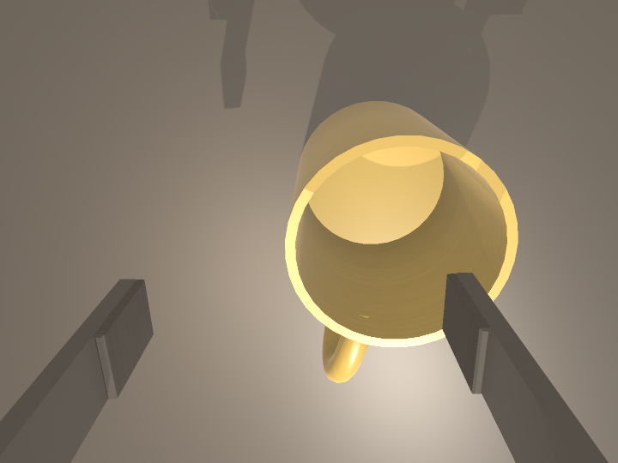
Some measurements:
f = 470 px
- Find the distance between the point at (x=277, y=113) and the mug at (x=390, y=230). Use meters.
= 0.07
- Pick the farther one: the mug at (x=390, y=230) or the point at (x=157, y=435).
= point at (x=157, y=435)
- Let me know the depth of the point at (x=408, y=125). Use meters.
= 0.14
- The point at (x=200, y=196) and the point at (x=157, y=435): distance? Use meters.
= 0.15
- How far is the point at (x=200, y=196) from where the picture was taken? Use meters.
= 0.22
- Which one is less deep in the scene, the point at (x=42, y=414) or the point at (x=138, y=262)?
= point at (x=42, y=414)
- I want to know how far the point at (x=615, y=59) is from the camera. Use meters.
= 0.19
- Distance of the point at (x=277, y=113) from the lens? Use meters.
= 0.20
